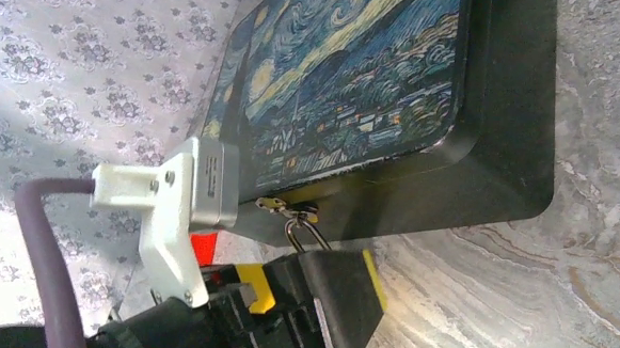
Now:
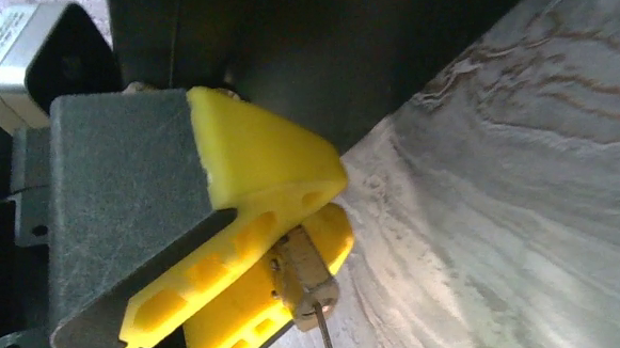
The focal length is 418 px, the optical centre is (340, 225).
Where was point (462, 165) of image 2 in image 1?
[439, 251]
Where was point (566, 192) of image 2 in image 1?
[486, 273]
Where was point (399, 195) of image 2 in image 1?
[396, 256]
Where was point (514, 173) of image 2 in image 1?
[466, 261]
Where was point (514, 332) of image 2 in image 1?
[457, 326]
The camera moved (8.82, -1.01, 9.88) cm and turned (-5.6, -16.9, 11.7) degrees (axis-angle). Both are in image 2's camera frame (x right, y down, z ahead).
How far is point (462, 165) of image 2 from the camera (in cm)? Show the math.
Same point in image 1: (439, 251)
Lens distortion: small
Corrected for the turn = (439, 251) rotated by (5.6, 16.9, -11.7) degrees = (582, 174)
Shift in x = 582 − 462 = 120 px
Pixels from centre = 582 − 340 = 242 px
Depth = (focal length × move right − pixels from centre × move ahead) ÷ shift = (418 × 8.82 − 242 × 9.88) ÷ 120 = (3686.76 − 2390.96) ÷ 120 = 1295.8 ÷ 120 = 10.8 cm
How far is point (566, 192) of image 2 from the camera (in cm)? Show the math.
Same point in image 1: (486, 273)
Lens distortion: small
Corrected for the turn = (486, 273) rotated by (5.6, 16.9, -11.7) degrees = (648, 187)
Shift in x = 648 − 566 = 82 px
Pixels from centre = 648 − 340 = 308 px
Depth = (focal length × move right − pixels from centre × move ahead) ÷ shift = (418 × 8.82 − 308 × 9.88) ÷ 82 = (3686.76 − 3043.04) ÷ 82 = 643.72 ÷ 82 = 7.9 cm
